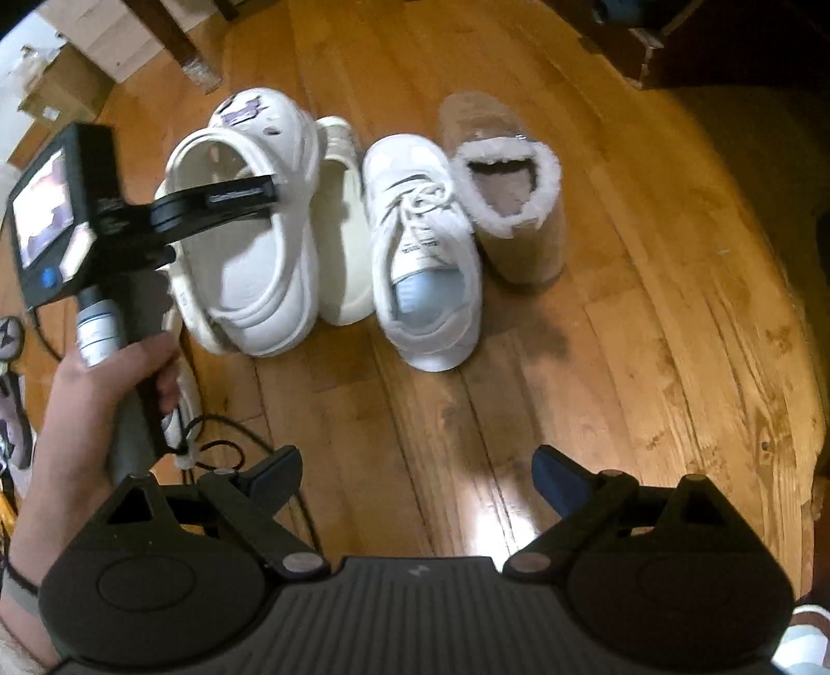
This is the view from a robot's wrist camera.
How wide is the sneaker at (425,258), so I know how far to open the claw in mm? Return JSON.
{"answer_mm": 83}
